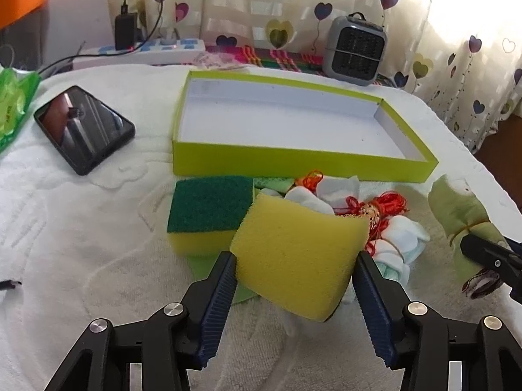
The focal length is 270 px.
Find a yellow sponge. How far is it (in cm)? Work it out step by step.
Position in the image: (295, 254)
Edge pixels: (239, 226), (350, 274)
Size in pixels = √((350 - 239)² + (274 - 226)²) = 121 px
True size ≈ 5.5 cm
Depth = focal length · true size / size in pixels = 270 · 5.5 / 121 = 12.3 cm
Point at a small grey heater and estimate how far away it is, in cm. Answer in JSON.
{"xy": [355, 45], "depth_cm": 44.1}
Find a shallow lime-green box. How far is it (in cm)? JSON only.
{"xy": [251, 125], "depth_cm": 27.9}
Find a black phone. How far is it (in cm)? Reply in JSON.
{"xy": [80, 125], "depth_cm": 20.7}
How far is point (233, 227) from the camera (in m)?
0.15
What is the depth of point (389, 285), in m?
0.09
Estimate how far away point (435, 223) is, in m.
0.25
